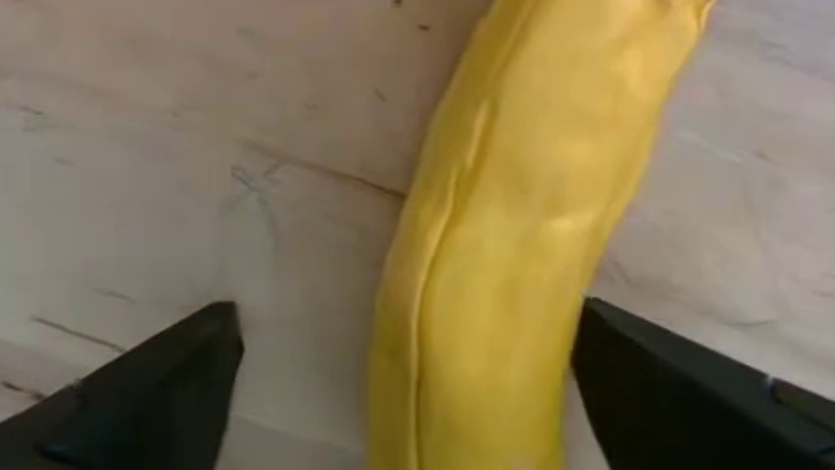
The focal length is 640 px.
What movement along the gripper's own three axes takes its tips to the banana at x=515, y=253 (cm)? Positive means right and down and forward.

+1.1, -2.3, -1.7

